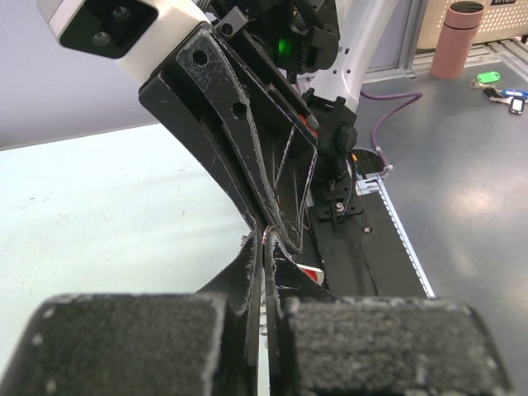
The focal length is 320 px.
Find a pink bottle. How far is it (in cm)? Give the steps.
Pixel: (464, 16)
Endpoints: (440, 33), (471, 45)
Size in the image = √((471 - 440)² + (45 - 33)²) = 33 px
Real size ≈ 6.6 cm
Depth = focal length · real size / size in the image = 320 · 6.6 / 33 = 64.0 cm
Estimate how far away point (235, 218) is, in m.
0.525
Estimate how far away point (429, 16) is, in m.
0.702
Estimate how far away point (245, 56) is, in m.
0.189
